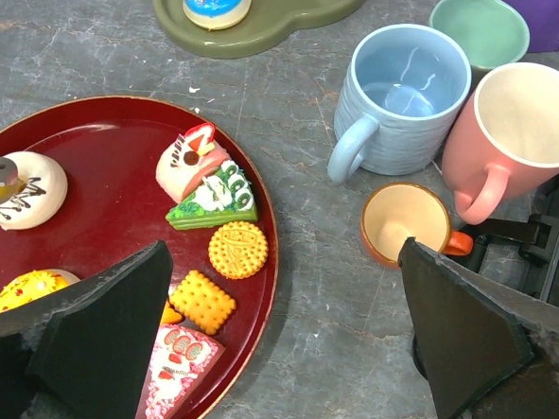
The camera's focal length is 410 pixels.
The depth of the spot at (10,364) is 65 mm.
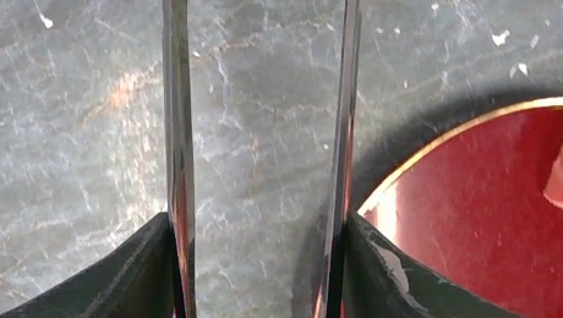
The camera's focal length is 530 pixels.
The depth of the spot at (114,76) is 305 mm.
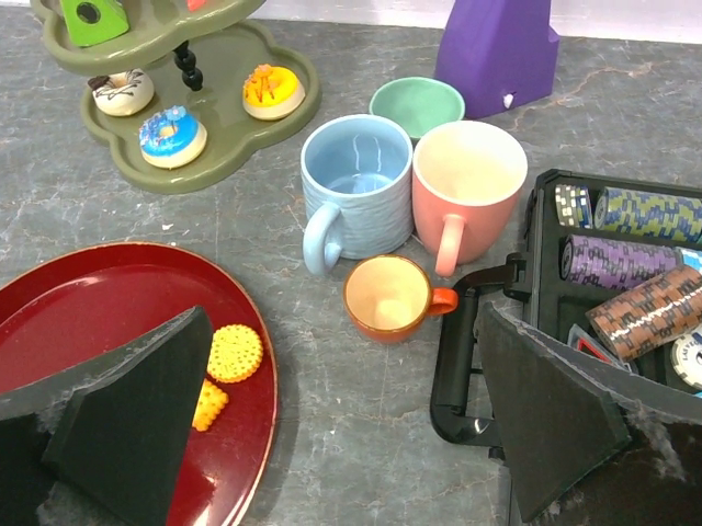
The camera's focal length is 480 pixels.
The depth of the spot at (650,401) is 75 mm.
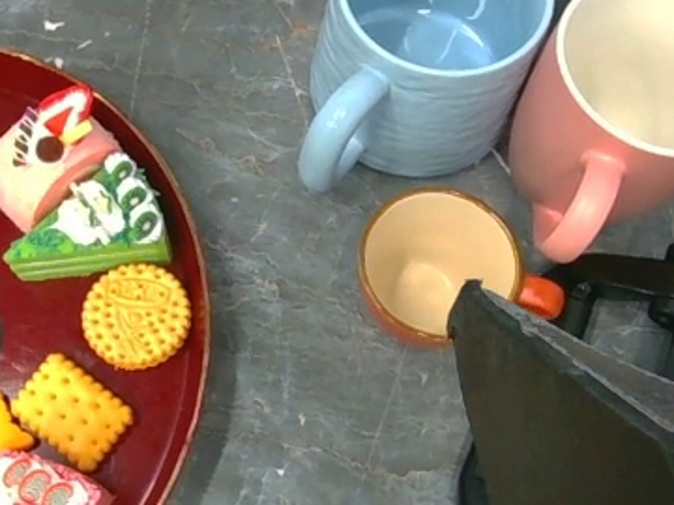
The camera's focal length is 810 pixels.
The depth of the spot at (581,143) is 323 mm.
